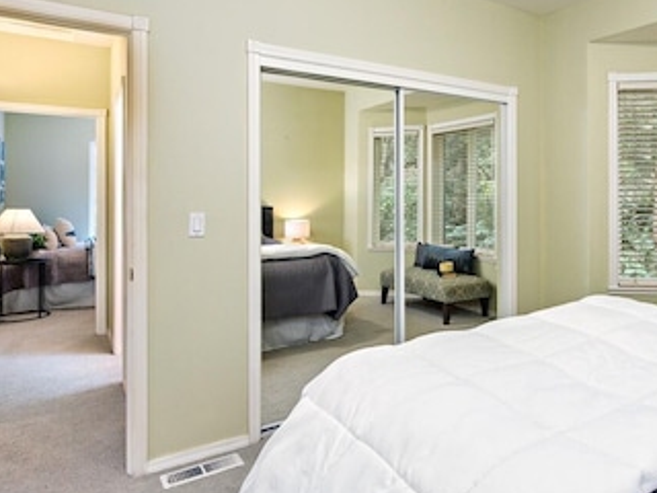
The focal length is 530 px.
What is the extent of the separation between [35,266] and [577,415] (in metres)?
6.35

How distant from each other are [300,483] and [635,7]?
331cm

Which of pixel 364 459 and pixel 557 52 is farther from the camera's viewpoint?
pixel 557 52

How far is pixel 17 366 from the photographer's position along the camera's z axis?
4.78 m

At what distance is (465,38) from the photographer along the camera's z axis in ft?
11.4

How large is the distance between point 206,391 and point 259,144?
1.29 metres

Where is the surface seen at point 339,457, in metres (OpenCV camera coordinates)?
(0.06, 0.55, 1.50)

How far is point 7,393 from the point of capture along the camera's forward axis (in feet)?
13.8

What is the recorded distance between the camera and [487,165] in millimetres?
3819

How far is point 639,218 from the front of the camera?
134 inches

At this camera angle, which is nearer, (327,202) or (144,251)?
(144,251)

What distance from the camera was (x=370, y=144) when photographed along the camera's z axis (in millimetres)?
3567

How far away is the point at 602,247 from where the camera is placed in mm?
3493

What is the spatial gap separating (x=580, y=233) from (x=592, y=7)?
166 cm

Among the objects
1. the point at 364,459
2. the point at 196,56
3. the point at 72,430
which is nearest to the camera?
the point at 364,459

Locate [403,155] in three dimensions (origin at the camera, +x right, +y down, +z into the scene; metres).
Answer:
(0.54, -0.63, 3.53)

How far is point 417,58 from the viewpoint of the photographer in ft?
10.9

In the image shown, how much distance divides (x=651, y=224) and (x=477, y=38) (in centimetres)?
188

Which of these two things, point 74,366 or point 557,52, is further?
point 74,366

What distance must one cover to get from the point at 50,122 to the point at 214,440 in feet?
23.2

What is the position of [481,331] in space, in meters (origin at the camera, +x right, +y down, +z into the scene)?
(0.61, 0.33, 2.01)

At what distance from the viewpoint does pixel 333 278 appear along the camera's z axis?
12.0 feet

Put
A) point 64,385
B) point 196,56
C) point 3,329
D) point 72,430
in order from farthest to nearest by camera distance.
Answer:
point 3,329, point 64,385, point 72,430, point 196,56
